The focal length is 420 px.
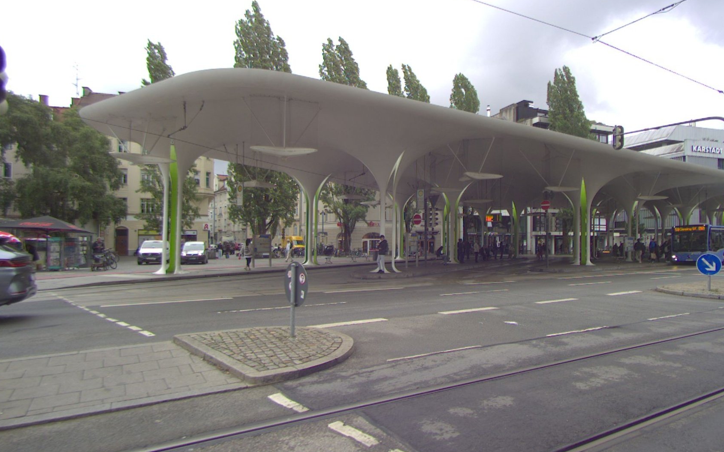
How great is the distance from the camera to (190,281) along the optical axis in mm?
15588

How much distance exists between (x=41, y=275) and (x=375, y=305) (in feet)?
20.9

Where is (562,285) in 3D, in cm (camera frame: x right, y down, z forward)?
(643, 184, 1339)

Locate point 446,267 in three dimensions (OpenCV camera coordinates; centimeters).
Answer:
(479, 226, 2384)

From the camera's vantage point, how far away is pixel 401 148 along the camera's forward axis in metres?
20.3

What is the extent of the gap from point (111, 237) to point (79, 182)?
17.3m

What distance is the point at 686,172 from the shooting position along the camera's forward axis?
101 feet

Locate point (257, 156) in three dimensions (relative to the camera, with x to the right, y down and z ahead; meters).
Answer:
(-6.53, -4.16, 26.62)

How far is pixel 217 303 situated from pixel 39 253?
3.39 meters

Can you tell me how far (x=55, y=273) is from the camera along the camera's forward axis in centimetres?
817

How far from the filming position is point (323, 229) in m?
57.7

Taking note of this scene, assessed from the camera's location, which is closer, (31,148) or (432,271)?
(432,271)

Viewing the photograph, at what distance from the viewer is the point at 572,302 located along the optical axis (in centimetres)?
936

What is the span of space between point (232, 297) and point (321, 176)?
19.0m

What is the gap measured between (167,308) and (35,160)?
43.0m

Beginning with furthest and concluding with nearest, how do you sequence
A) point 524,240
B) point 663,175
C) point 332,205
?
1. point 524,240
2. point 332,205
3. point 663,175

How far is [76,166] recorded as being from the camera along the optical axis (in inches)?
1599

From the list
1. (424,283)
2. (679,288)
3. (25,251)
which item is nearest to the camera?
(25,251)

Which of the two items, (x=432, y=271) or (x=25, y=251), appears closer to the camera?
(x=25, y=251)

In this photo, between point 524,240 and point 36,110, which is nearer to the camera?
point 36,110

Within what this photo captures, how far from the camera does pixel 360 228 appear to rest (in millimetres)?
59781

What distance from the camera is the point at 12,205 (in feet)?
135

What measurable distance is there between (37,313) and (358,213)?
48148 millimetres
